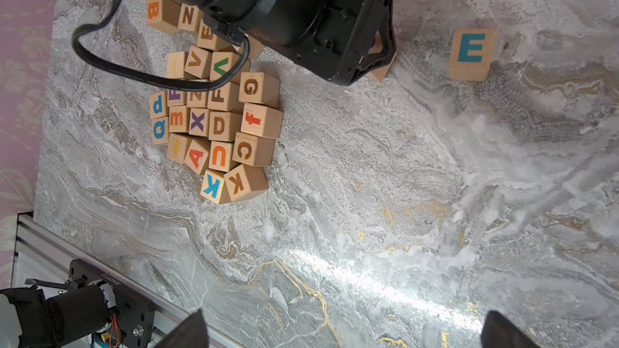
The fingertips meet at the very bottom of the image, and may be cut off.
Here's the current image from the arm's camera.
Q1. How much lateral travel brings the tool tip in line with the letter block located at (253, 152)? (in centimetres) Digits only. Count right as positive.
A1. -9.2

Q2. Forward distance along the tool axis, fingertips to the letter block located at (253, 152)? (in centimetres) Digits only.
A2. 20.4

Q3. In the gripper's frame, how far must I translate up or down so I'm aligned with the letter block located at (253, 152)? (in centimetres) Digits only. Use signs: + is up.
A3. -2.7

